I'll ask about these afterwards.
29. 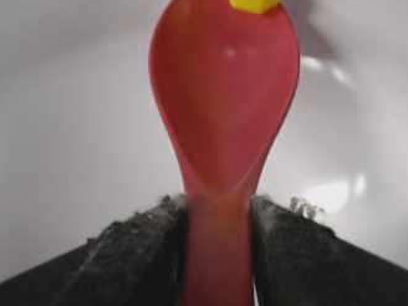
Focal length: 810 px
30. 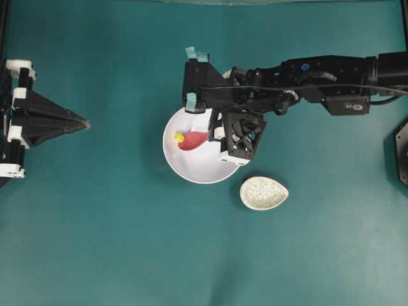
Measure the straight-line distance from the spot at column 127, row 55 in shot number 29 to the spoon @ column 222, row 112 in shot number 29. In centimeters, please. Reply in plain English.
Around 7.7 cm, point to point.

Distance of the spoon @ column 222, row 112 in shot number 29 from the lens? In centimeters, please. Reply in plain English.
The camera is 16.8 cm from the spoon @ column 222, row 112 in shot number 29.

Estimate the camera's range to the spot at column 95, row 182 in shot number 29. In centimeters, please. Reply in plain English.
Depth: 24.1 cm.

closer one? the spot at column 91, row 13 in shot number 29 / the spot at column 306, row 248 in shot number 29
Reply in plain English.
The closer one is the spot at column 306, row 248 in shot number 29.

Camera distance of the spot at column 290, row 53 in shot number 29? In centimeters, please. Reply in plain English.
18.2 cm.

